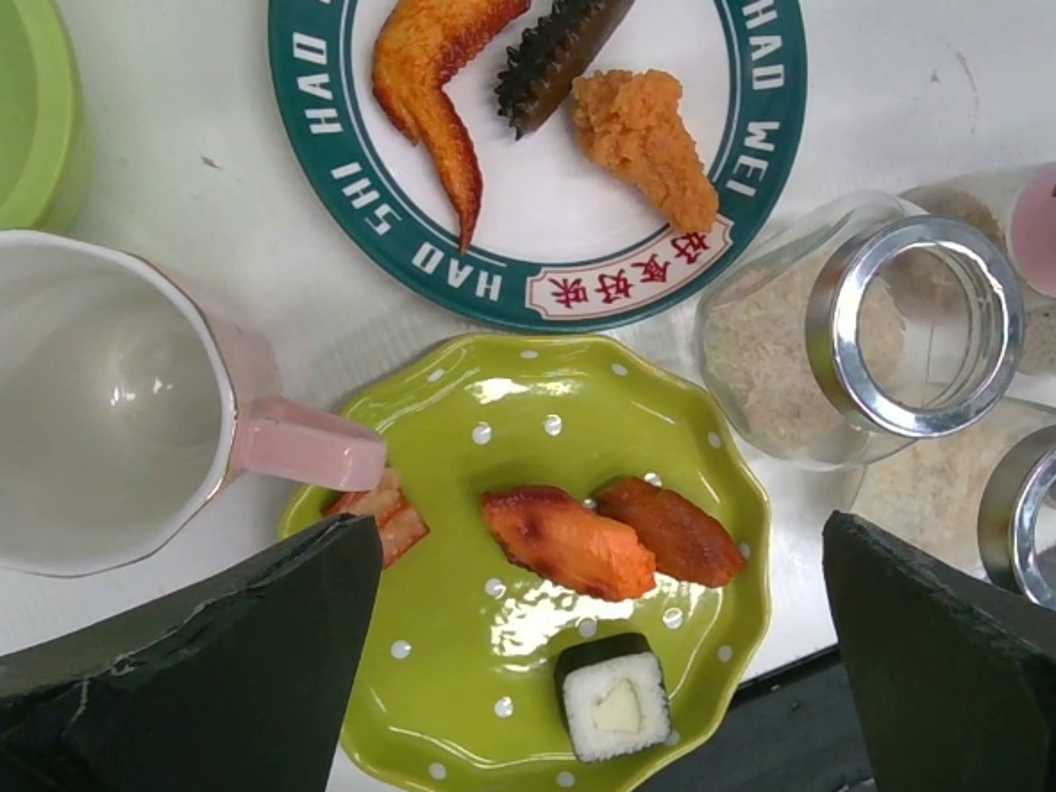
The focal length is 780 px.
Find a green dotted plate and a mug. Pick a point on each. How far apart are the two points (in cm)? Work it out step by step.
Green dotted plate: at (513, 412), depth ≈ 30.9 cm
Mug: at (61, 403), depth ≈ 25.3 cm
Offset across the image ≈ 14.3 cm
Depth offset = 30.9 - 25.3 = 5.6 cm
Straight-line distance = sqrt(offset across the image^2 + depth offset^2) = sqrt(14.3^2 + 5.6^2) = 15.4 cm
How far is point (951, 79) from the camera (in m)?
0.344
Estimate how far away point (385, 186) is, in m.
0.288
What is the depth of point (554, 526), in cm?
29.2
